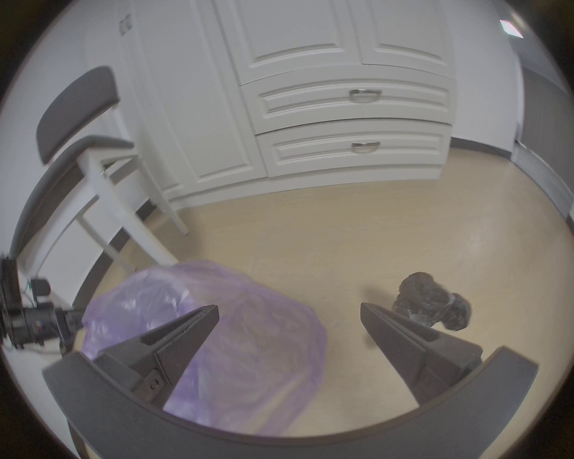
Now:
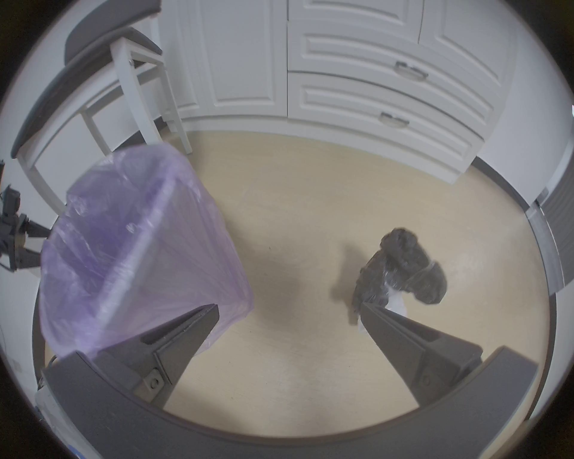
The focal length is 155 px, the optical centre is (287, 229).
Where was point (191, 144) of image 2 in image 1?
[185, 223]
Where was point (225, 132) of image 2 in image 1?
[214, 204]
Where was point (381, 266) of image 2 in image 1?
[407, 312]
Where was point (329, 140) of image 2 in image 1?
[312, 184]
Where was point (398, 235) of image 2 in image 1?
[414, 281]
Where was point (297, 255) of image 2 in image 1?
[322, 317]
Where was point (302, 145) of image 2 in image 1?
[290, 199]
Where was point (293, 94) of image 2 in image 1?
[266, 154]
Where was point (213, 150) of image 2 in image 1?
[208, 226]
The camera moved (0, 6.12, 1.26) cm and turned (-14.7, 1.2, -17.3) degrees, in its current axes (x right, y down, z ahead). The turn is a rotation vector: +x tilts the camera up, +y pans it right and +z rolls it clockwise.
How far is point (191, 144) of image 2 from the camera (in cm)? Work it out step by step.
Match in image 1: (185, 223)
Lens distortion: too large to triangulate
Depth by eye ≈ 61.5 cm
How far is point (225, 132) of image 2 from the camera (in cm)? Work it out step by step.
Match in image 1: (214, 204)
Lens distortion: too large to triangulate
Depth by eye ≈ 66.2 cm
